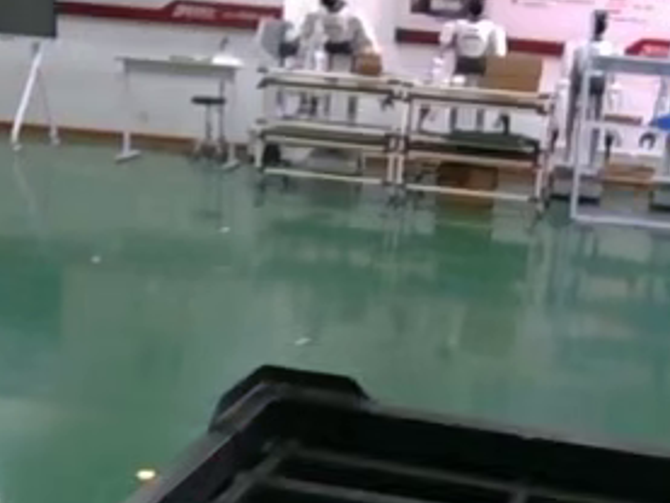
### Checking: how far is the point at [59, 378] from my camera right now (feet)? Reply in plain English.
It's about 9.8 feet away.

### Estimate, in the real 3D scene, the distance from the point at [622, 412] to the point at [73, 199]. I need it in feet. Reply in plain English.
11.9 feet

### depth of the point at [197, 366]
I need it in feet. Reply in plain English.
The camera is 10.4 feet from the point at [197, 366].

### The point at [168, 93] is how far from the point at [59, 378] (feet)? Reply in plain English.
About 13.0 feet, straight-line.

### camera to the point at [73, 199] distance pls
I need it in feet. Reply in plain English.
18.3 feet, roughly.

### What's the distance from my viewpoint to the point at [598, 211] (feet)? Reply in plain English.
Estimated at 19.4 feet.

